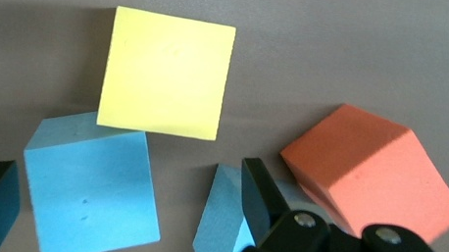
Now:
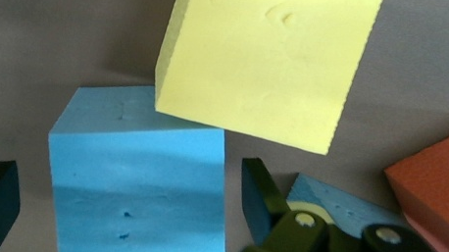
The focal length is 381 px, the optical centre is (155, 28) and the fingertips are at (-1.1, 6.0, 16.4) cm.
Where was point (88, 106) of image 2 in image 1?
[51, 130]
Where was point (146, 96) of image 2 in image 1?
[94, 118]
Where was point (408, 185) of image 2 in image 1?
[292, 160]
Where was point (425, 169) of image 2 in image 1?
[304, 146]
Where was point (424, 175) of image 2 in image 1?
[303, 150]
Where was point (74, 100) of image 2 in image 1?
[40, 127]
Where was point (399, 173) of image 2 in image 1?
[288, 152]
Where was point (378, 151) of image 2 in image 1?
[274, 139]
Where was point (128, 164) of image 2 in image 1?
[82, 164]
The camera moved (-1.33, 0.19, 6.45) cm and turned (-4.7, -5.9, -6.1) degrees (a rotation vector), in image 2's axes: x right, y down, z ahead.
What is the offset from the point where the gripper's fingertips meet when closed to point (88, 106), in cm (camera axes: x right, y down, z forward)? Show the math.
Same point in image 1: (51, 130)
Lens distortion: small
With the camera's turn undone = (51, 130) rotated by (4.7, 5.9, 6.1) degrees = (85, 86)
Parallax in y = 86 - 106 = -20 px
Pixels from centre = 86 - 28 = 58 px
Depth = (focal length * move down - pixels from centre * move ahead) / parallax = (381 * 0.19 - 58 * 6.45) / (-20) = (72.39 - 374.1) / (-20) = -301.71 / (-20) = 15.1 cm
Right of the camera = (x - centre x) * depth / focal length = (88 - 155) * 15.1 / 381 = -2.7 cm
Down from the camera = (y - centre y) * depth / focal length = (106 - 28) * 15.1 / 381 = 3.1 cm
From the fingertips = (right, down, depth) - fingertips = (-2.7, 3.1, 15.1) - (-1.1, 6.0, 16.4) = (-1.6, -2.9, -1.3) cm
Would the fingertips close on that exact spot? no
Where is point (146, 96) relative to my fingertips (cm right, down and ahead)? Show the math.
Same point in image 1: (94, 118)
Lens distortion: small
With the camera's turn undone = (94, 118) rotated by (4.7, 5.9, 6.1) degrees = (127, 80)
Parallax in x = 127 - 146 = -19 px
Pixels from centre = 127 - 155 = -28 px
Depth = (focal length * move right - pixels from centre * move ahead) / parallax = (381 * (-1.33) - (-28) * 6.45) / (-19) = (-506.73 - (-180.6)) / (-19) = -326.13 / (-19) = 17.2 cm
Right of the camera = (x - centre x) * depth / focal length = (146 - 155) * 17.2 / 381 = -0.4 cm
Down from the camera = (y - centre y) * depth / focal length = (96 - 28) * 17.2 / 381 = 3.1 cm
From the fingertips = (right, down, depth) - fingertips = (-0.4, 3.1, 17.2) - (-1.1, 6.0, 16.4) = (0.7, -2.9, 0.8) cm
Would the fingertips close on that exact spot? no
